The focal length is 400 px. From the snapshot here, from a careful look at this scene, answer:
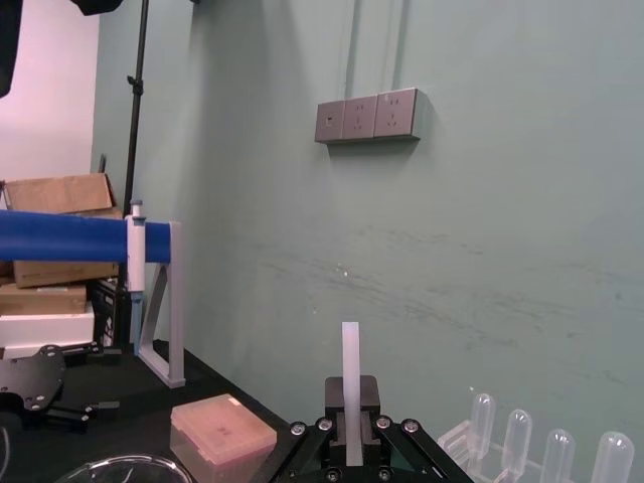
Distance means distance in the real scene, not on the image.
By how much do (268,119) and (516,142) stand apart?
692 millimetres

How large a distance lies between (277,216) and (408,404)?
1.871ft

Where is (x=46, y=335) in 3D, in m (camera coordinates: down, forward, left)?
(0.342, 1.529, 1.088)

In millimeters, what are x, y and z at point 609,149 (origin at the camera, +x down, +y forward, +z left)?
(-138, 547, -395)

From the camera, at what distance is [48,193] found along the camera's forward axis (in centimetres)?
161.7

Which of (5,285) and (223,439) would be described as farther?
(5,285)

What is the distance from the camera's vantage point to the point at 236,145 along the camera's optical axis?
121.9 centimetres

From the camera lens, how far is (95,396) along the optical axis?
1.990 ft

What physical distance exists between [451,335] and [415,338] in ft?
0.252

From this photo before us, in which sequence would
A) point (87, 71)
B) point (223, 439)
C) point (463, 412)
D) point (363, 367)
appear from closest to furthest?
point (223, 439) → point (463, 412) → point (363, 367) → point (87, 71)

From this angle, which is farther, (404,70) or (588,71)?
(404,70)

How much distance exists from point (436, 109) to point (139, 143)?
1.513 meters

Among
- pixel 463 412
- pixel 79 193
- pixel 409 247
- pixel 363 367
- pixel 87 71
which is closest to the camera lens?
pixel 463 412

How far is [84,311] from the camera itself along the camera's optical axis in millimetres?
1626

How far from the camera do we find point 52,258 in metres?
0.565

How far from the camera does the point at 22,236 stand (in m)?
0.535

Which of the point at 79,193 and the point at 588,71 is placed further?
the point at 79,193

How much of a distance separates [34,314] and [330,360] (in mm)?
1315

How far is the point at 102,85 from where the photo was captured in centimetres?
224.9

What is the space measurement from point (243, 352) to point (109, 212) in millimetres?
1017

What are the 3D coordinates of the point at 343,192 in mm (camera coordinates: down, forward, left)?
(-125, 901, -40)

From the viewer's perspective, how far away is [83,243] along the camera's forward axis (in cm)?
59.3

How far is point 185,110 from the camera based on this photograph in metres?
1.470
